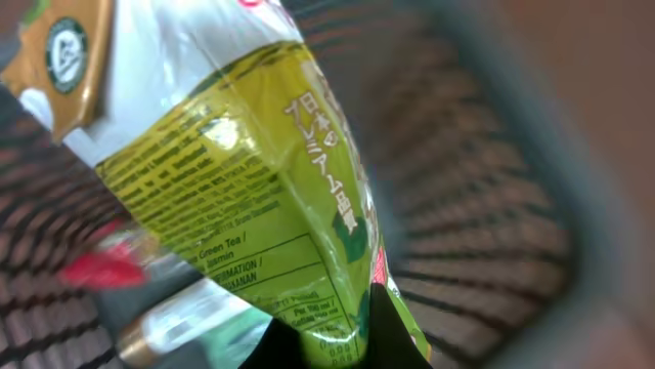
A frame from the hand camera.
Please report the distance between the lens and the green tea packet at (246, 175). In meters, please. Round it. Leave out the unit.

0.06

What distance separates the point at (61, 180) from the camera? In meters, please. Round it. Leave out the unit.

0.27

How far is the green tea packet at (246, 175) from the red wrapper at (100, 269)? In meters, please. Round it. Leave out the unit.

0.34

